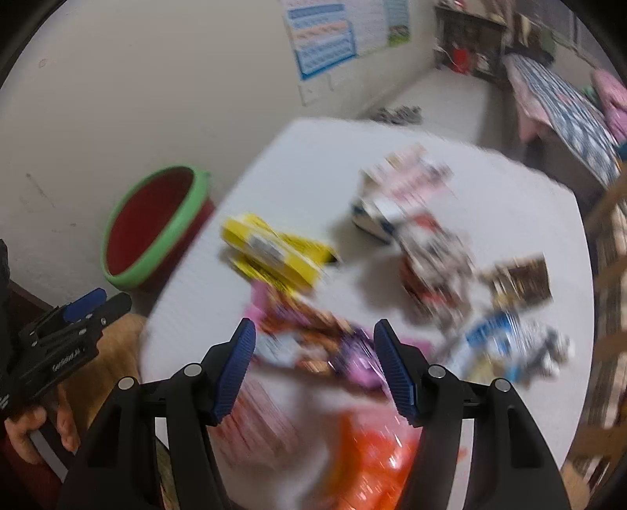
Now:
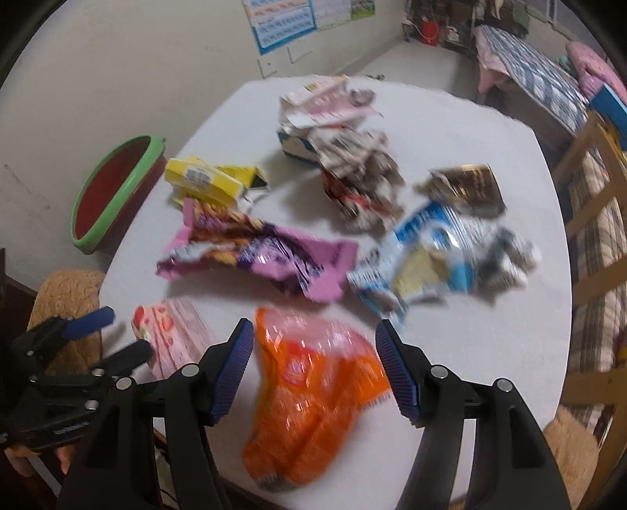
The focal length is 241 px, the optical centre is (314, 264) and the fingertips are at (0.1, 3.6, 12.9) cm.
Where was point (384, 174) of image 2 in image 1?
[458, 269]
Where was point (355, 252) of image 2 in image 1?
[429, 352]
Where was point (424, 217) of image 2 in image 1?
[493, 325]
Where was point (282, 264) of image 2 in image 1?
[373, 373]
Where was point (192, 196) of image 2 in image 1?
[256, 266]
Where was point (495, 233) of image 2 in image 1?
[544, 337]
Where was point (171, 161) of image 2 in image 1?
[227, 217]
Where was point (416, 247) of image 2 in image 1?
[483, 353]
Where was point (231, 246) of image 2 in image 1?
[321, 352]
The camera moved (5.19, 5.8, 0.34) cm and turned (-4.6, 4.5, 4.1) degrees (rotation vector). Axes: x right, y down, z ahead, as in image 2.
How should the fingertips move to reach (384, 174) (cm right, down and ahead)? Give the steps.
Same point in image 1: (458, 269)
Lens distortion: too large to triangulate
Estimated depth ≈ 19.2 cm
Right of the camera ≈ 6.0 cm
Down from the camera ≈ -7.8 cm
From the fingertips = (right, down, depth) − fingertips = (6.0, -7.8, 19.2) − (0.1, 3.6, 12.9) = (5.9, -11.4, 6.3) cm
If I closed now, would that point be between the fingertips? no
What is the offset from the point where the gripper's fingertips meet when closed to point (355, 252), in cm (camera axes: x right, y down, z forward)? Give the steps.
Same point in image 1: (429, 352)
Lens distortion: too large to triangulate
Estimated depth ≈ 17.6 cm
Right of the camera = (x − centre x) × depth / focal length = (355 − 314) × 17.6 / 241 = 3.0 cm
Down from the camera = (y − centre y) × depth / focal length = (252 − 264) × 17.6 / 241 = -0.9 cm
From the fingertips = (right, down, depth) − fingertips = (3.0, -0.9, 17.6) − (0.1, 3.6, 12.9) = (2.9, -4.5, 4.7) cm
If I closed now, would that point be between the fingertips? no
